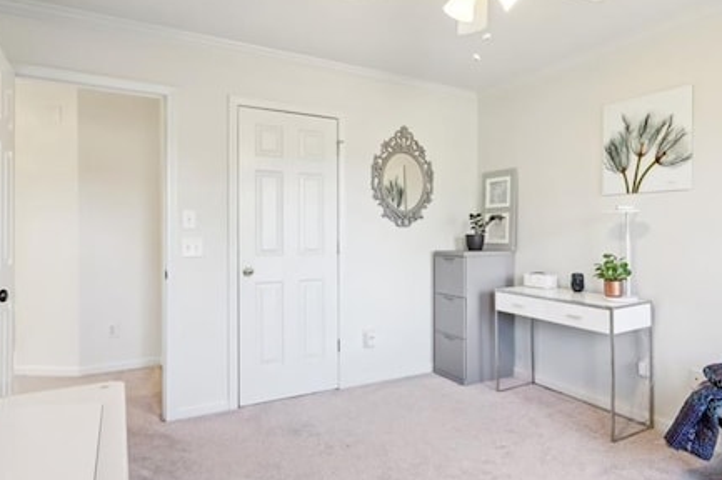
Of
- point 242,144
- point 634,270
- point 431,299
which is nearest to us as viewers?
point 634,270

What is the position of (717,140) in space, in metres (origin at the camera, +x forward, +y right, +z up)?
(2.46, 1.86, 0.52)

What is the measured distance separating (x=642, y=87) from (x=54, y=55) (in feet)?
10.9

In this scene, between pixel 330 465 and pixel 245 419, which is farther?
pixel 245 419

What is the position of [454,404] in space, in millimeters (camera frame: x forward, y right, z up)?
(3363, 624, -1076)

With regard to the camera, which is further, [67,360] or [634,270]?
[67,360]

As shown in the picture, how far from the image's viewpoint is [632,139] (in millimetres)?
2914

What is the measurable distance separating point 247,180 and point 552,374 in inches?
98.2

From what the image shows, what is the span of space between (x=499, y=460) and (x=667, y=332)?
1.22m

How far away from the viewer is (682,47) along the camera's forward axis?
2.63 metres

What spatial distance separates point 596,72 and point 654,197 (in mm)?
934

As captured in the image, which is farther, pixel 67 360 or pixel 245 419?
pixel 67 360

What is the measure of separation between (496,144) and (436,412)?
2.14 metres

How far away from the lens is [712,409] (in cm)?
201

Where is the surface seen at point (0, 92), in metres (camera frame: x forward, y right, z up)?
(2.47, -1.55, 0.65)

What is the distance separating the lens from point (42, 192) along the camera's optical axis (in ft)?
14.5

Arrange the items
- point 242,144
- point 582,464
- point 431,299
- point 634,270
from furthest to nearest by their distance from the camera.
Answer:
point 431,299 → point 242,144 → point 634,270 → point 582,464

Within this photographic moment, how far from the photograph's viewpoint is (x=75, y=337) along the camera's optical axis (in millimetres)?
4445

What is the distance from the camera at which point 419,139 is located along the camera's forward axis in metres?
4.04

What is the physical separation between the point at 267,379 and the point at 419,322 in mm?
1214

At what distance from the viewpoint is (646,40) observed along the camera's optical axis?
2818 millimetres

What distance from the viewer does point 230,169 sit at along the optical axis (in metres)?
3.42

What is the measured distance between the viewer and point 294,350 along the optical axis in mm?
3647
